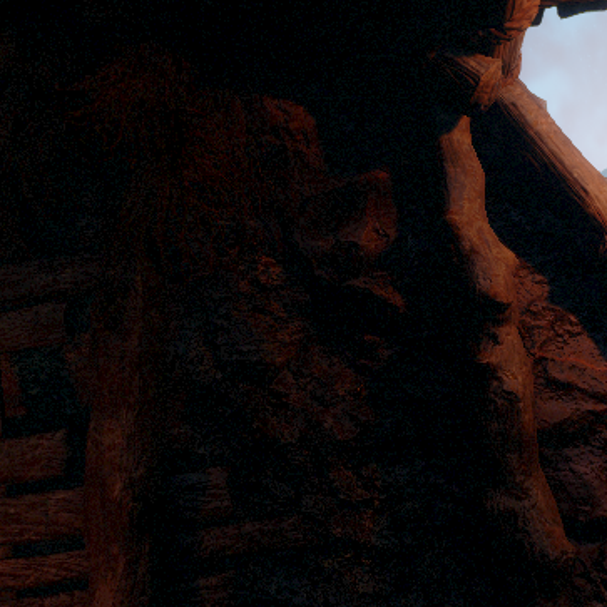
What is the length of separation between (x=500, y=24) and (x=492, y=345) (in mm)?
1731

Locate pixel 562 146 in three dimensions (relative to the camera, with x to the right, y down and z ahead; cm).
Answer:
(158, -96, 299)

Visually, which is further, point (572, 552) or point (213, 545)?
point (213, 545)

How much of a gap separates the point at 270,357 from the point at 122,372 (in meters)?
0.93

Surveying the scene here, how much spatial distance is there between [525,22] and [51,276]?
9.97 feet

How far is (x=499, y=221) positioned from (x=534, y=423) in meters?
1.35

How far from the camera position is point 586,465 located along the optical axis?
2899mm

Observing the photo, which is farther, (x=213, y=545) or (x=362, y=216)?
(x=362, y=216)

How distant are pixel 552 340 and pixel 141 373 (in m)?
2.29

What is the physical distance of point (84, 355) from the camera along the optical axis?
3.79 metres

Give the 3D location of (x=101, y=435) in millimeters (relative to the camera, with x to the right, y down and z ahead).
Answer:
(-940, 622, 2847)

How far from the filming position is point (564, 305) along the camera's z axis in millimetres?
3084

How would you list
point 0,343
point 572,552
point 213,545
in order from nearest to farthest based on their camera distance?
point 572,552 < point 213,545 < point 0,343

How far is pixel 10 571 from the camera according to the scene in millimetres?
3093

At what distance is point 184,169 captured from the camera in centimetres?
273

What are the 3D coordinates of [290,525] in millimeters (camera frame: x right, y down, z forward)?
(-38, 1111, 2842)

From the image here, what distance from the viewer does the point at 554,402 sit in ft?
9.78

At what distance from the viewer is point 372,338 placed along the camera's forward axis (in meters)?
3.32

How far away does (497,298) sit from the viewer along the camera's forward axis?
2.80 metres

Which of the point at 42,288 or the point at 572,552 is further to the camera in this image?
the point at 42,288

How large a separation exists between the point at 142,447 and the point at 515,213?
2617mm

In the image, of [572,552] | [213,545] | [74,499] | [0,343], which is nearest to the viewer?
[572,552]

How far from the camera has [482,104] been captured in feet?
9.37
